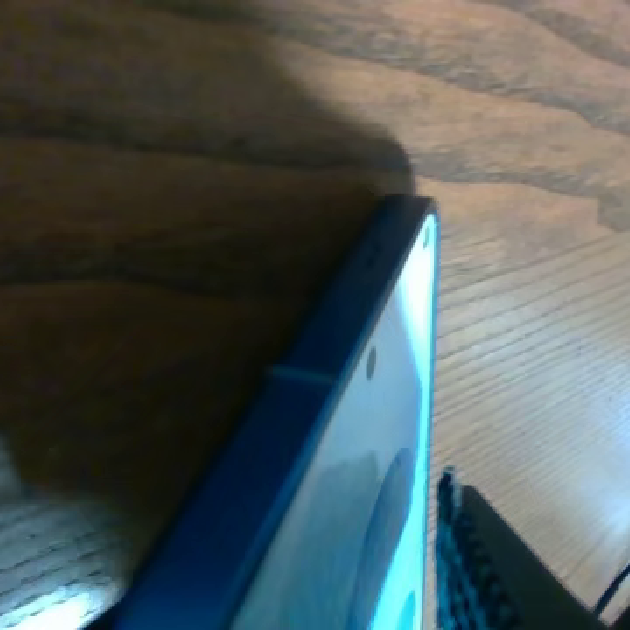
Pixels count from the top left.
What about the phone near (x=293, y=545), within 2 cm of the jaw tips? no
